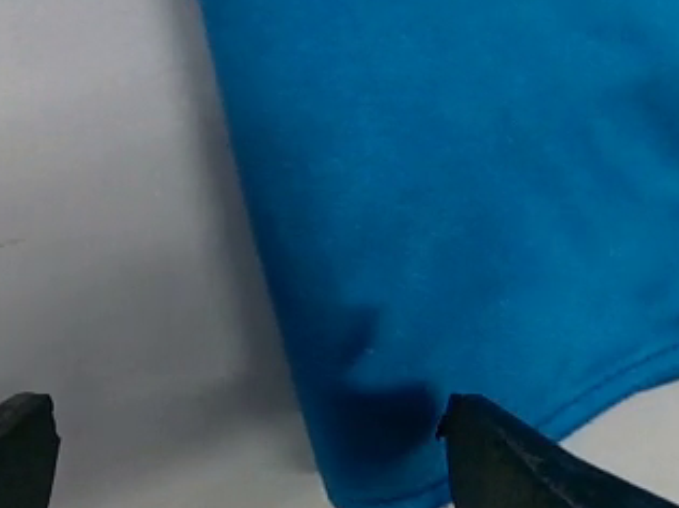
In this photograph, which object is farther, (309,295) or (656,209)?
(656,209)

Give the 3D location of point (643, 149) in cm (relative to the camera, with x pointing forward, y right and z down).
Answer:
(17.8, 6.2, -2.1)

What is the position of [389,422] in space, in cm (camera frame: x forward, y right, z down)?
(17.6, 1.0, 3.6)

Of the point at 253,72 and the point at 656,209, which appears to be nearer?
the point at 253,72

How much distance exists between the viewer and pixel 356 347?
6.61 inches

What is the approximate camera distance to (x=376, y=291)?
0.543ft

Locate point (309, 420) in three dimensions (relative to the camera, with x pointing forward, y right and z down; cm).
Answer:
(17.2, -0.6, 3.4)

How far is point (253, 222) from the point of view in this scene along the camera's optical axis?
0.157m

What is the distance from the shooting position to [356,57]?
0.153m

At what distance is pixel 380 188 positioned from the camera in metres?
0.161

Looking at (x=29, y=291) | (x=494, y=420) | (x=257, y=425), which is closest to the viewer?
(x=494, y=420)

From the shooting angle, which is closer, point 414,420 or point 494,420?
point 494,420

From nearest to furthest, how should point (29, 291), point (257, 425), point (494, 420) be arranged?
1. point (494, 420)
2. point (29, 291)
3. point (257, 425)

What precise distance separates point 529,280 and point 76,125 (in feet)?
0.313

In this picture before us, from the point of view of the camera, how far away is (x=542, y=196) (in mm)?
174

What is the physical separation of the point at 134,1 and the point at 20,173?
35 millimetres

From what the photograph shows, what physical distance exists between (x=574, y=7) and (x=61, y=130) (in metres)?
0.097

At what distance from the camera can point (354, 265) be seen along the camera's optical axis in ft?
0.534

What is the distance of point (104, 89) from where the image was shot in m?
0.142

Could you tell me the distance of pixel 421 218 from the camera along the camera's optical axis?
165mm

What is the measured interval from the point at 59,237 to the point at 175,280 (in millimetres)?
23

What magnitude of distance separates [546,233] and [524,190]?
0.011 metres

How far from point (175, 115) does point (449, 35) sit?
0.170 feet
